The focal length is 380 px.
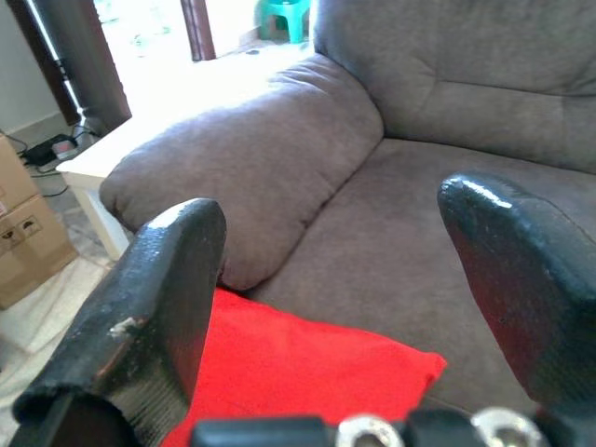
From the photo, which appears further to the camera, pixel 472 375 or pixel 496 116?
pixel 496 116

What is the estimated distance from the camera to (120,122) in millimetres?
1168

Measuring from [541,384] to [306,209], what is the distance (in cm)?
50.9

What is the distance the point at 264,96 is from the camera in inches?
26.24

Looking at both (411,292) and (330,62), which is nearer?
(411,292)

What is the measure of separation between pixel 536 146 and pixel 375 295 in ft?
1.557

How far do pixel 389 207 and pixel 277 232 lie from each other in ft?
0.652

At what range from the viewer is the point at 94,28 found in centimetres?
99.3

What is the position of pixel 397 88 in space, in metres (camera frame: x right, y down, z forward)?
(0.206, -0.260, 0.771)

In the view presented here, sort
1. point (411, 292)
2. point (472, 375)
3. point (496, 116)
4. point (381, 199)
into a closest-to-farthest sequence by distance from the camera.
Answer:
point (472, 375) < point (411, 292) < point (381, 199) < point (496, 116)

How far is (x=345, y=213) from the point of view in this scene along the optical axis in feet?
1.978

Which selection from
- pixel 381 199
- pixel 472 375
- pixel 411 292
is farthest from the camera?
pixel 381 199

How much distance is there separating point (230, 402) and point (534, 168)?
0.656 metres

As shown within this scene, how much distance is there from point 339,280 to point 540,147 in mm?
496

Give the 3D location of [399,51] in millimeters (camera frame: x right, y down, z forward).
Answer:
(206, -325, 750)

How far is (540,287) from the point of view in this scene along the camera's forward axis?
2.51 inches

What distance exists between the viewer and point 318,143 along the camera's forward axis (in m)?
0.635

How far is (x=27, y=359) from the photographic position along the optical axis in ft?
2.968

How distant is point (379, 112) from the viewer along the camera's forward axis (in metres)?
0.806

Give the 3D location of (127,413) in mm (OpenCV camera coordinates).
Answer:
(-27, 32, 60)

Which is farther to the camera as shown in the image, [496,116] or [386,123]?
[386,123]

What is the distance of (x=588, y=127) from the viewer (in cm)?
67.5

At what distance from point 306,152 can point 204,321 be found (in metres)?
0.538
